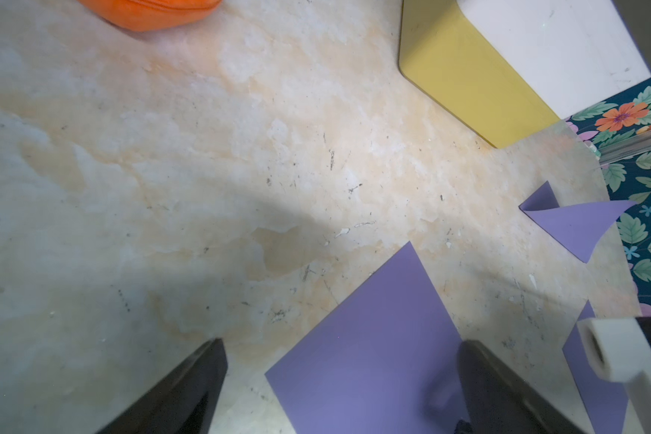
fingertips to the orange plush toy along approach axis ... 88 mm
the purple paper at (367, 377) left or right of hand ... Right
pre-approach gripper alignment for the orange plush toy ... 101 mm left / 116 mm up
the purple paper at (367, 377) offset above or below gripper aim (wrist camera) ... 82 mm down
